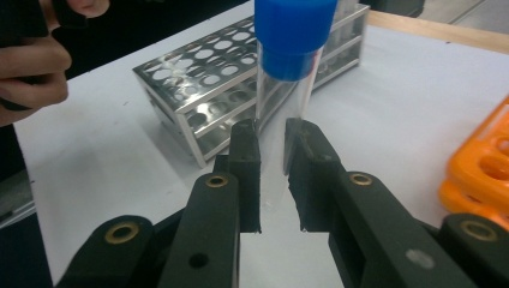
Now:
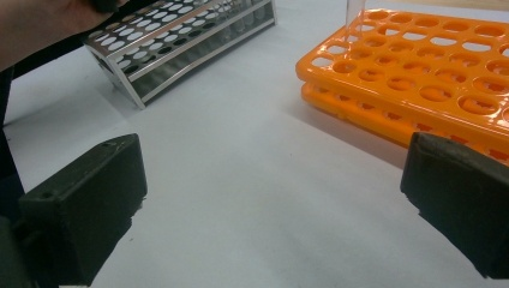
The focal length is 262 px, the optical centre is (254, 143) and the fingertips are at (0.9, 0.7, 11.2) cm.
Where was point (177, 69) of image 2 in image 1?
[243, 119]
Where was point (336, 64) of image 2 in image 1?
out of view
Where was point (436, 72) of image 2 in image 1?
out of view
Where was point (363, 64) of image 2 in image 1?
out of view
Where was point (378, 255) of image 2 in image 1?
out of view
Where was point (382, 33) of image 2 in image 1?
out of view
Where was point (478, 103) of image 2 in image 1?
out of view
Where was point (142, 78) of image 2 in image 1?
[208, 133]
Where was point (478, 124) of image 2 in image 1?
out of view
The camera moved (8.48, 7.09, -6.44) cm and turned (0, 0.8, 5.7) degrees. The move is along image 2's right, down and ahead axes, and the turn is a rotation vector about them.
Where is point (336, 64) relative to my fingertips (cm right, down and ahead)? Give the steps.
Same point in image 1: out of view, so can't triangulate
Depth by eye ≈ 21.5 cm
Right of the camera = (x − centre x) × depth / focal length = (336 − 254) × 21.5 / 262 = 6.7 cm
Down from the camera = (y − centre y) × depth / focal length = (64 − 143) × 21.5 / 262 = -6.5 cm
From the fingertips = (right, down, depth) − fingertips = (6.7, -6.5, 21.5) − (0.9, 0.7, 11.2) = (5.8, -7.2, 10.3) cm
Would closing now pinch that exact spot? no
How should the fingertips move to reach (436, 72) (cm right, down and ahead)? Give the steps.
Same point in image 1: out of view, so can't triangulate
Depth by eye ≈ 18.3 cm
Right of the camera ≈ 12.9 cm
Down from the camera ≈ -5.0 cm
From the fingertips = (right, down, depth) − fingertips = (12.9, -5.0, 18.3) − (0.9, 0.7, 11.2) = (12.0, -5.7, 7.1) cm
Would closing now pinch that exact spot? no
